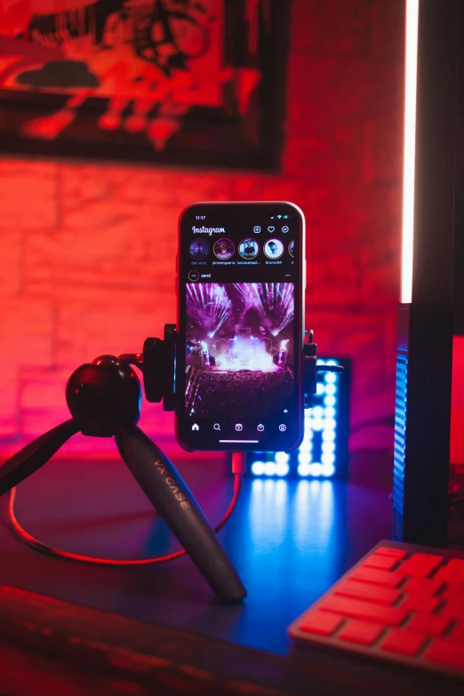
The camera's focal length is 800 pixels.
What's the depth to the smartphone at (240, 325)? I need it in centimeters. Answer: 50.1 centimeters
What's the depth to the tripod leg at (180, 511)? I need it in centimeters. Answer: 41.9 centimeters
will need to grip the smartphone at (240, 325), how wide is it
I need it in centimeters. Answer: 7.7 centimeters
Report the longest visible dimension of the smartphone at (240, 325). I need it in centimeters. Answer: 15.2 centimeters
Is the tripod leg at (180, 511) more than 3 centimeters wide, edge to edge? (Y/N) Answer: N
